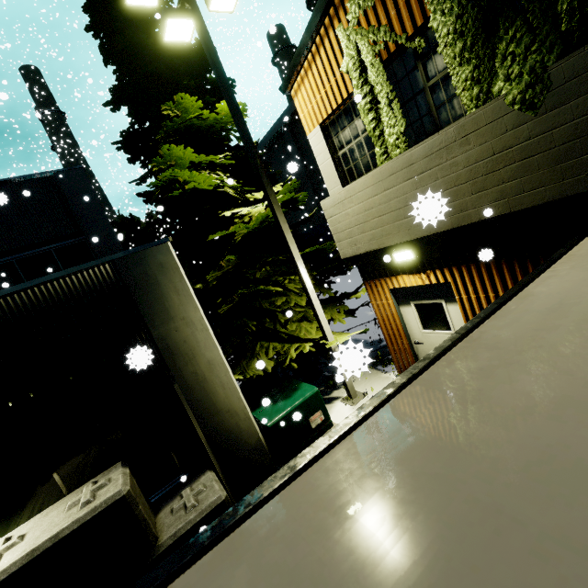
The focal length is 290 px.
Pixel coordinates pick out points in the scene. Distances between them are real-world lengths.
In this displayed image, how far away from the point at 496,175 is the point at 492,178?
0.06 meters

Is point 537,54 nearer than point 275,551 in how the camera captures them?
No

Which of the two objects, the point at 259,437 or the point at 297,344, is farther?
the point at 297,344

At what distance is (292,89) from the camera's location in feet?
22.0

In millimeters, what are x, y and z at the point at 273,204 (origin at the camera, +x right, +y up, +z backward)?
(-469, 2034, -6676)

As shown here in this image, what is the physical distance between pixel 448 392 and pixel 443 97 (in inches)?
204

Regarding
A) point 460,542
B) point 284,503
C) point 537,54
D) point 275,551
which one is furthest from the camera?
point 537,54

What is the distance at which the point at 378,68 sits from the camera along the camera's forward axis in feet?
16.2

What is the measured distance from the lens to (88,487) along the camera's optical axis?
4.14 metres

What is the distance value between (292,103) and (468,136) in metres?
26.4

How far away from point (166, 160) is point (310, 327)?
5.67 metres

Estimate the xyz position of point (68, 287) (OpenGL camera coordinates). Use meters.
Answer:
(-3.60, 0.11, -4.69)

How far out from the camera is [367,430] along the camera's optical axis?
3.41 feet

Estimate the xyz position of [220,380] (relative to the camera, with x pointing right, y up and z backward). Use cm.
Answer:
(-140, -165, -558)

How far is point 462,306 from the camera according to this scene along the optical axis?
18.4 feet

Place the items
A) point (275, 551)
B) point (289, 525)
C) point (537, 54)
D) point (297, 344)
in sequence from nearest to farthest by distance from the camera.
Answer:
point (275, 551) < point (289, 525) < point (537, 54) < point (297, 344)

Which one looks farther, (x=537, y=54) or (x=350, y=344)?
(x=537, y=54)

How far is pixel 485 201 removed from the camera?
14.5 feet

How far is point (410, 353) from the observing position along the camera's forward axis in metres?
7.20

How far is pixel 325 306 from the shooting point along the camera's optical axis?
8.83 metres

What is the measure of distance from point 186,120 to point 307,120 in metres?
3.28

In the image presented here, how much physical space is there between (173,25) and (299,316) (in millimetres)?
7460

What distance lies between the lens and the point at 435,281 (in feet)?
19.2
